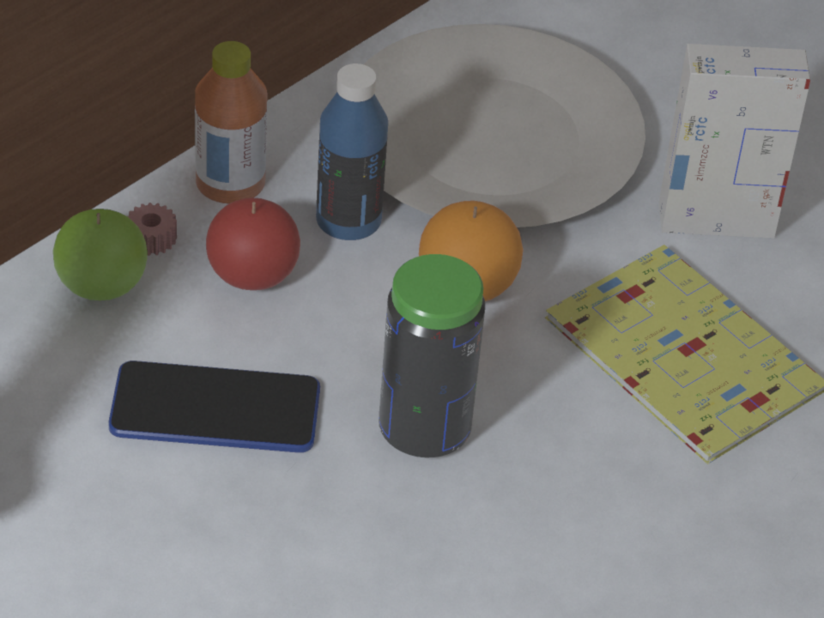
1. How much farther than the spot at pixel [654, 283] is the spot at pixel [137, 170] from the camera in m? Leave out the unit.
0.69
2. is the spot at pixel [586, 562] nearer to camera compared to the plate seen at [505, 123]
True or false?
true
3. Depth to the bottle seen at [352, 157], please. Use m. Leave out the unit.
1.92
4. Judging from the image, how far is the spot at pixel [363, 601] from the book seen at [686, 353] in m? Leave out the unit.
0.35
